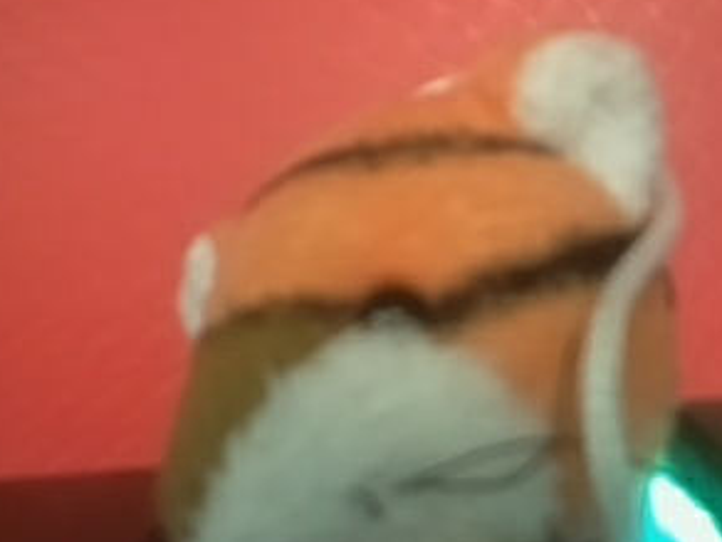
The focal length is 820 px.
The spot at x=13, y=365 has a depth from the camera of 6.8 inches.
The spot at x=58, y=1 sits 6.6 inches from the camera.
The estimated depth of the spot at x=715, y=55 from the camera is 5.8 inches.
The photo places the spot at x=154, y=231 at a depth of 6.6 inches.
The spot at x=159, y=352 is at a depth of 6.6 inches.
